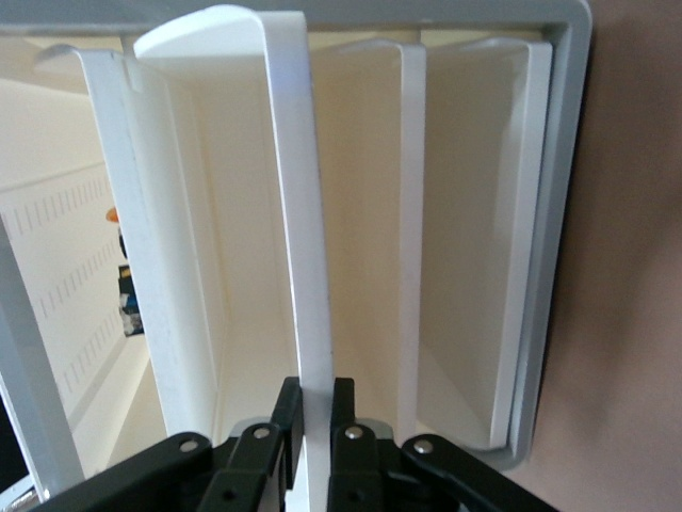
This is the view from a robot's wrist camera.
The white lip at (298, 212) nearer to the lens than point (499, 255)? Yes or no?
yes
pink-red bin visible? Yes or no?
no
